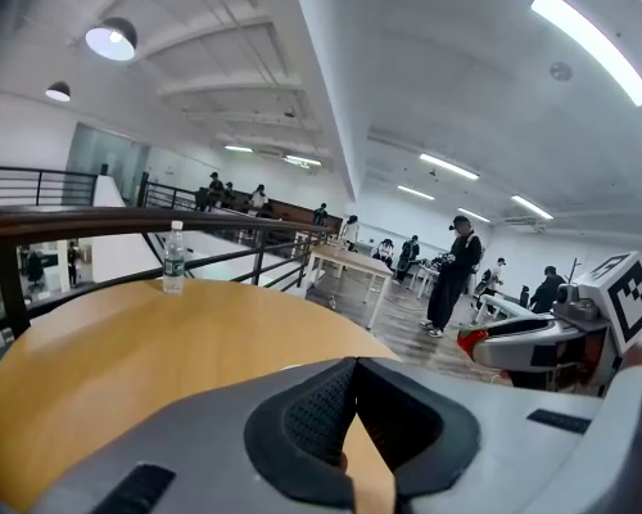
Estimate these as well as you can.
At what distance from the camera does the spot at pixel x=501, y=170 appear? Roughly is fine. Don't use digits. ten feet
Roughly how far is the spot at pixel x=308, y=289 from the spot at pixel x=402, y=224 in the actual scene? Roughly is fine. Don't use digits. thirteen feet
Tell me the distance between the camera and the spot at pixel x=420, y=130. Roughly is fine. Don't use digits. ten feet
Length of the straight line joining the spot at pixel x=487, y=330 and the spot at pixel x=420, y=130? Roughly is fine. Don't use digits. fourteen feet
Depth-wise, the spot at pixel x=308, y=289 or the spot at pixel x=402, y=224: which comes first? the spot at pixel x=308, y=289
